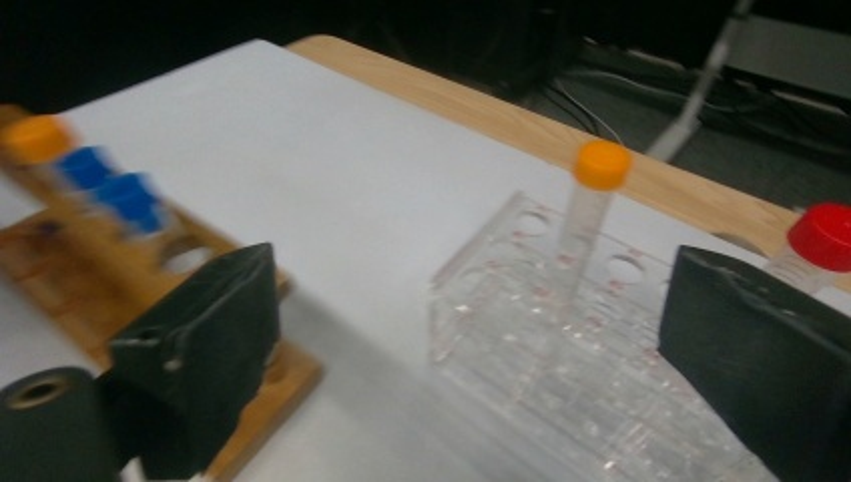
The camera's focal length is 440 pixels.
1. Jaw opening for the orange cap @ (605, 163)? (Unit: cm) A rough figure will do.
2 centimeters
